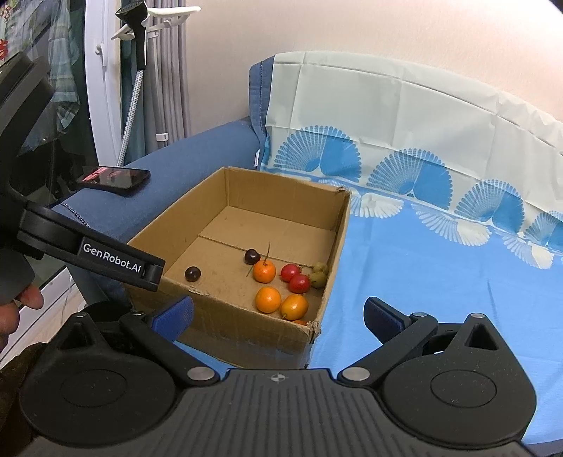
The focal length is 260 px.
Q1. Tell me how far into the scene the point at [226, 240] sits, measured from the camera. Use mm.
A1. Estimated at 511 millimeters.

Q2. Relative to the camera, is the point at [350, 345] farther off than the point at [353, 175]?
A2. No

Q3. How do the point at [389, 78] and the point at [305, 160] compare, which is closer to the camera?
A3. Should be the point at [389, 78].

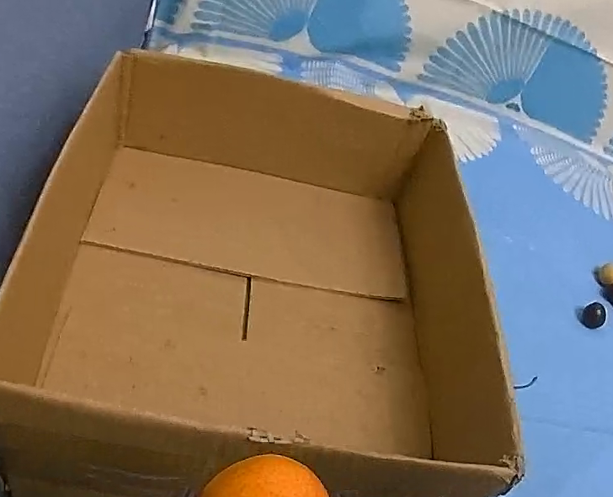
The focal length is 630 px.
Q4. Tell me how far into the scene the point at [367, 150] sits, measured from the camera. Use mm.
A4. Estimated at 550 millimeters.

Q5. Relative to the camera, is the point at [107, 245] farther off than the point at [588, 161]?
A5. No

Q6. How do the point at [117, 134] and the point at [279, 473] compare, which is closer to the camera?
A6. Should be the point at [279, 473].

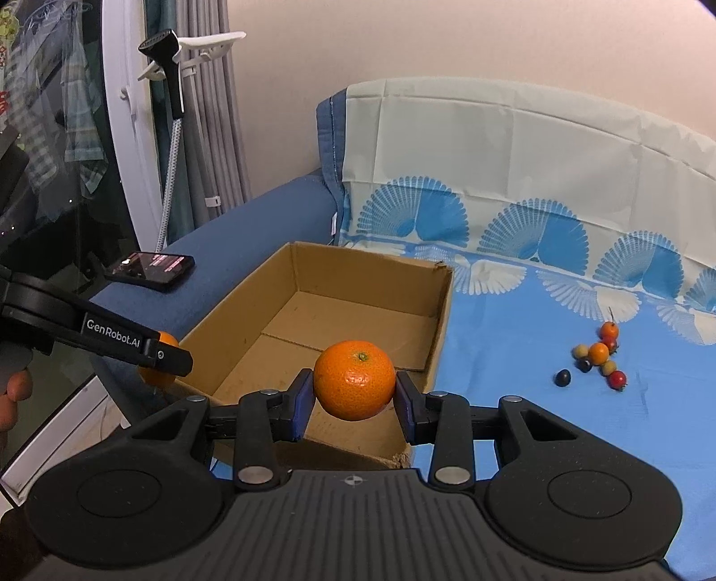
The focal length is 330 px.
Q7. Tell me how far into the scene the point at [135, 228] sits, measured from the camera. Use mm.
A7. Estimated at 1004 millimeters.

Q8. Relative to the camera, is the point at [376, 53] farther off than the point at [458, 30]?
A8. Yes

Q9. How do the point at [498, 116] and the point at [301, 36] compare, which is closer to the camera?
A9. Should be the point at [498, 116].

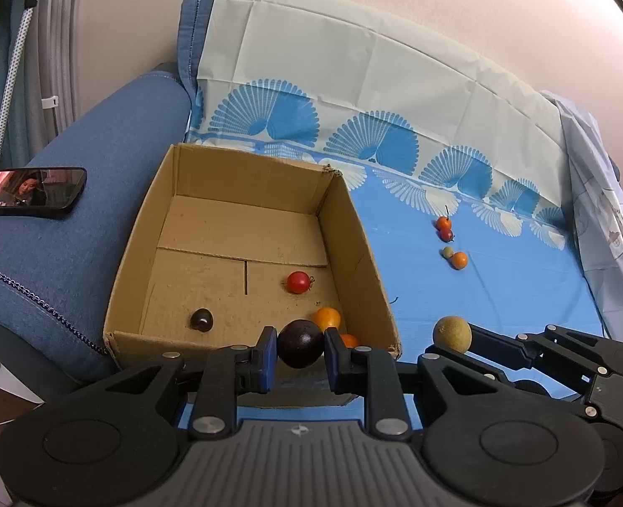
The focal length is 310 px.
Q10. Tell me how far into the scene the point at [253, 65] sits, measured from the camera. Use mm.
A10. Estimated at 615 millimeters.

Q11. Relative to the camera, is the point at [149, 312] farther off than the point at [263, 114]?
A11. No

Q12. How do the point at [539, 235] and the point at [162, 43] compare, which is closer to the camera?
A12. Should be the point at [162, 43].

